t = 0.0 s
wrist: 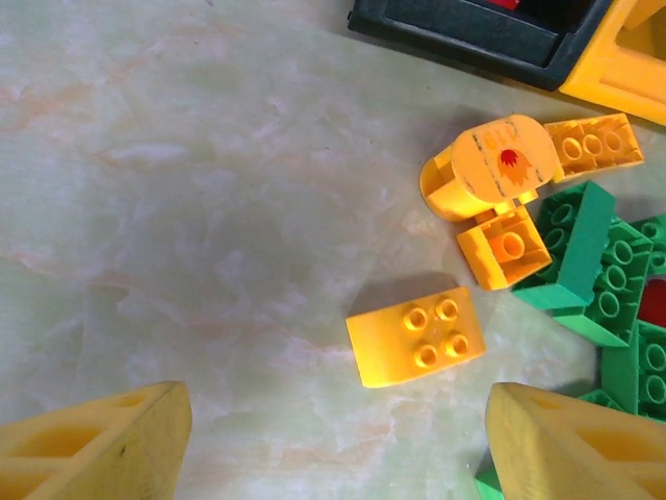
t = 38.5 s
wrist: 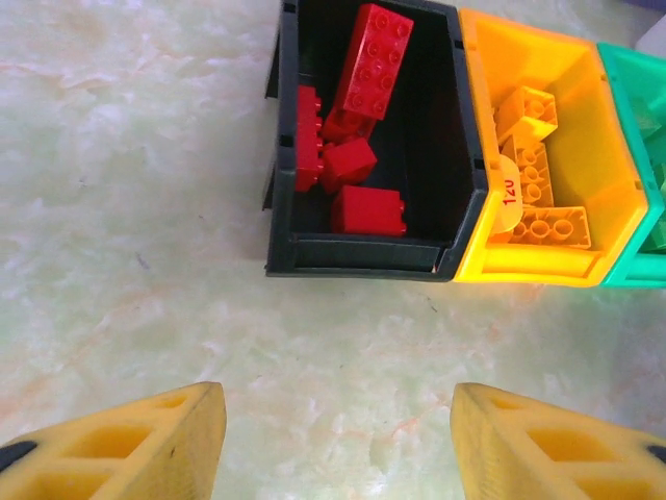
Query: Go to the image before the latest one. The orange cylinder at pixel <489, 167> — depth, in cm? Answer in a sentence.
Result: Along the camera's viewing axis, the orange cylinder at pixel <489, 167> is 19.1 centimetres out.
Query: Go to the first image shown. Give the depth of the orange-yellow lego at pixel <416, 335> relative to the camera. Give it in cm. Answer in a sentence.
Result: The range from the camera to the orange-yellow lego at pixel <416, 335> is 17.5 centimetres.
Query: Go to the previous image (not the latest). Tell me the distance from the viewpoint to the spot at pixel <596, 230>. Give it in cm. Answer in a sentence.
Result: The spot at pixel <596, 230> sits 20.1 centimetres from the camera.
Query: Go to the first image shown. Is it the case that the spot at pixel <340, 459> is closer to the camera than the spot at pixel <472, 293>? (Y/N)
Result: Y
